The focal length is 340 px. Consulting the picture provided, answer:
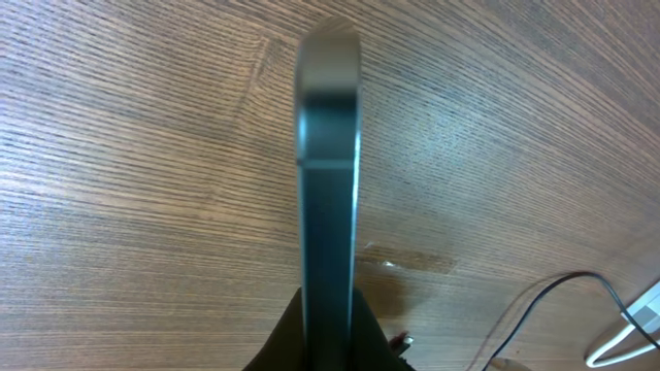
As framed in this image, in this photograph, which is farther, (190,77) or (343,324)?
(190,77)

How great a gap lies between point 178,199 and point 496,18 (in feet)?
0.576

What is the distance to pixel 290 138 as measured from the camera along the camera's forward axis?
0.527 feet

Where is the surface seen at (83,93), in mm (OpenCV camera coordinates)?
(-94, -35, 125)

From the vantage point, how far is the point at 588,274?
0.338 metres

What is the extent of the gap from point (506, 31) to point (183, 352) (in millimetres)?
270

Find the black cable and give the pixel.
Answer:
[571,275]

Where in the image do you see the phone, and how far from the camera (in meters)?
(330, 206), 0.053 meters

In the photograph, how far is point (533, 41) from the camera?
0.563 ft

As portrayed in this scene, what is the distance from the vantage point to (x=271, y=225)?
0.185 meters

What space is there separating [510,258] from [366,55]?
22.0 centimetres

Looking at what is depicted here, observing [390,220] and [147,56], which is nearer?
[147,56]

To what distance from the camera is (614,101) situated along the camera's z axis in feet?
0.699

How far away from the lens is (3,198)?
0.137m

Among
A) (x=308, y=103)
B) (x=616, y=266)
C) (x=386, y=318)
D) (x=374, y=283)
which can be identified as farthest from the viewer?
(x=616, y=266)

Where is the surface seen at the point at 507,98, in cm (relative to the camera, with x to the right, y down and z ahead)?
(9.9, -5.0, 18.6)

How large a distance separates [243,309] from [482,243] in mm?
179

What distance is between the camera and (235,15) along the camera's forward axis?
0.127 metres

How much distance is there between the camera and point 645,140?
24.5cm
